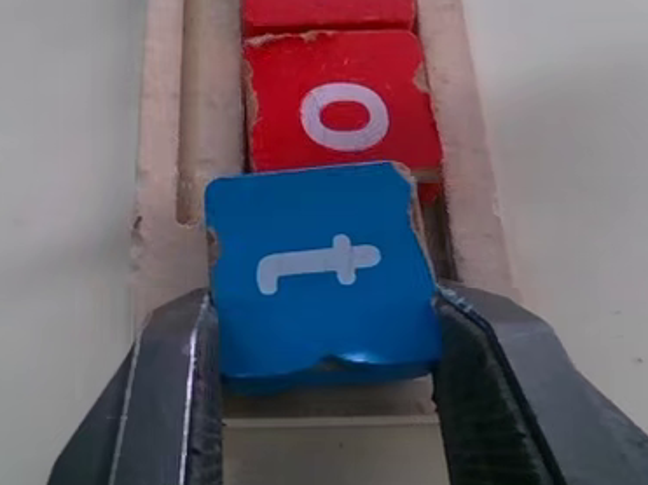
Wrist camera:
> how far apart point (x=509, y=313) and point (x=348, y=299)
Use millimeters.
About 22 millimeters.
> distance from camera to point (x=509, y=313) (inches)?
About 3.2 inches from the camera.
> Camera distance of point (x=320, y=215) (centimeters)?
Roughly 10.1 centimeters.
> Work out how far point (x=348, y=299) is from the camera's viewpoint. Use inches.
I'd estimate 3.8 inches.
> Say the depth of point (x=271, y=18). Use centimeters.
I'd say 12.3 centimeters.
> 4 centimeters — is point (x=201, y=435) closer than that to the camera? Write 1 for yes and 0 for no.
0
